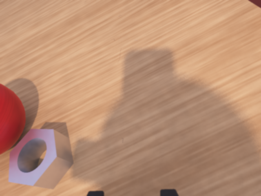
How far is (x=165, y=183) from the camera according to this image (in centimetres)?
11.5

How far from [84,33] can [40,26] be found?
0.095 meters

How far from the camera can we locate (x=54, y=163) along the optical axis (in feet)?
0.417

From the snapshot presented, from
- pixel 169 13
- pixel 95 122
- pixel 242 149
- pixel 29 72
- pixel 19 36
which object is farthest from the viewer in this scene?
pixel 19 36

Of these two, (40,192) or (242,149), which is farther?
(40,192)

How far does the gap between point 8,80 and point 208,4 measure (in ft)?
0.783

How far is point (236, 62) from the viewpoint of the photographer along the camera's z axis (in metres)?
0.142

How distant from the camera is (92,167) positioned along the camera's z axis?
0.136 m

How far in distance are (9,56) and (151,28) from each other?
0.199 metres

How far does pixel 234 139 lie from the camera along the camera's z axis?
0.378 ft

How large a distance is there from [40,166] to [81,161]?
28 mm

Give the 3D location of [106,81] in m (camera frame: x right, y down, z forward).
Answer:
(-0.023, -0.015, 0.175)

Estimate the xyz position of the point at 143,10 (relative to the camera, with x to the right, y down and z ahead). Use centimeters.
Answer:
(1.4, -9.8, 21.3)

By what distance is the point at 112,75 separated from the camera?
0.581 ft

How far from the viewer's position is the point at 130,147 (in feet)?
0.441

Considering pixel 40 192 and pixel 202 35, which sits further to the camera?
pixel 202 35

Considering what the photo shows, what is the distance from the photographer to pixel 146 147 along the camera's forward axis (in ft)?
0.428

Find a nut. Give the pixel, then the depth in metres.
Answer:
(32, 155), 0.149 metres
